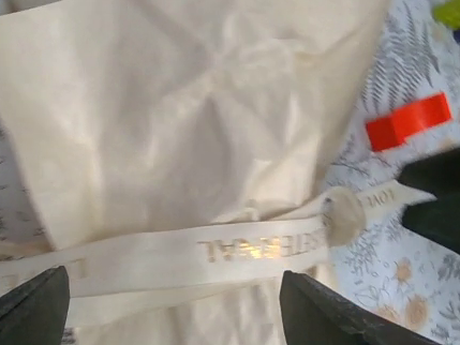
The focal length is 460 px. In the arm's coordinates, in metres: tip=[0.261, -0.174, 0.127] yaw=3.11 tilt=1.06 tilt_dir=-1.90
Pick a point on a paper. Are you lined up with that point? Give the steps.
Paper: pixel (171, 81)
Spot straight below the gripper: (127, 281)
Offset right in the picture: about 0.015 m
Offset up in the picture: about 0.085 m
Picture right, in the arm's axes = (cos(yaw), sin(yaw)) = (cos(3.11), sin(3.11)) = (-1.000, 0.032)
Picture up, in the arm's axes = (-sin(yaw), cos(yaw)) = (-0.032, -1.000)
Move = offset right * picture right + offset up * picture up = 0.015 * (-1.000, 0.032) + 0.085 * (-0.032, -1.000) = (-0.018, -0.085) m
New position = tip + move = (0.261, -0.174) + (-0.018, -0.085) = (0.243, -0.259) m
Distance to move = sqrt((-0.018)^2 + (-0.085)^2) = 0.087 m
Lined up (within 0.02 m)? 0.087 >= 0.02, so no
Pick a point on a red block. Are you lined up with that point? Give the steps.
Red block: pixel (424, 114)
Spot straight below the gripper: (127, 281)
Offset right in the picture: about 0.279 m
Offset up in the picture: about 0.136 m
Picture right, in the arm's axes = (cos(yaw), sin(yaw)) = (cos(3.11), sin(3.11)) = (-1.000, 0.032)
Picture up, in the arm's axes = (-sin(yaw), cos(yaw)) = (-0.032, -1.000)
Move = offset right * picture right + offset up * picture up = 0.279 * (-1.000, 0.032) + 0.136 * (-0.032, -1.000) = (-0.283, -0.127) m
New position = tip + move = (0.261, -0.174) + (-0.283, -0.127) = (-0.022, -0.301) m
Distance to move = sqrt((-0.283)^2 + (-0.127)^2) = 0.310 m
Lined up (within 0.02 m)? 0.310 >= 0.02, so no
